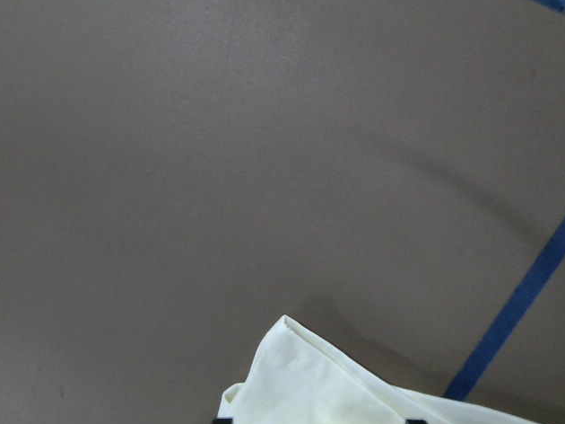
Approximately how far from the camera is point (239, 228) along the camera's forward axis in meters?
0.23

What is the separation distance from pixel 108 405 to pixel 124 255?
0.09 meters

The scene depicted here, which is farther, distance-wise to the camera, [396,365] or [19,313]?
[19,313]

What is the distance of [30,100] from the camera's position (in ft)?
0.84

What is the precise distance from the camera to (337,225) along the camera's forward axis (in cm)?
21.8

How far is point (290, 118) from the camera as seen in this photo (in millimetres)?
221

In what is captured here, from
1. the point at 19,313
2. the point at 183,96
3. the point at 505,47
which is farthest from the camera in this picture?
the point at 19,313

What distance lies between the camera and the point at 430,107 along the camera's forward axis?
205 millimetres

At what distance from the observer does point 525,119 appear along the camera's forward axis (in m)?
0.20

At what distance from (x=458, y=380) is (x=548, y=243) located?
0.261 feet

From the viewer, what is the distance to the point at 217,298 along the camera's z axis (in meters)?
0.23

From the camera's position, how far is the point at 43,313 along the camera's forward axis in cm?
26.2

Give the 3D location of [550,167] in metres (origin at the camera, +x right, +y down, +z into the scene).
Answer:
(0.126, -0.021, 0.194)

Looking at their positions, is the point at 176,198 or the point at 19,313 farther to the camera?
the point at 19,313

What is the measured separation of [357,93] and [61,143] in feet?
0.59

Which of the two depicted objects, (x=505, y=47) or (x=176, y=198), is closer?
(x=505, y=47)

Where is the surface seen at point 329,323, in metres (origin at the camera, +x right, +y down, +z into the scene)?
(0.025, 0.059, 0.220)

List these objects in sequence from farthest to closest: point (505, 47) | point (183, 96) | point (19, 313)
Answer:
point (19, 313), point (183, 96), point (505, 47)

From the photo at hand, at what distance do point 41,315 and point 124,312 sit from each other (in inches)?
2.33

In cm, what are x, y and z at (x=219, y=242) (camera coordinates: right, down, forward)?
(-3.6, 1.7, 23.3)

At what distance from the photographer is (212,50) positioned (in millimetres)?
230

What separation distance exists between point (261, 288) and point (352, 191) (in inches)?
2.86

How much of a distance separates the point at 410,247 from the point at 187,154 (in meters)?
0.13
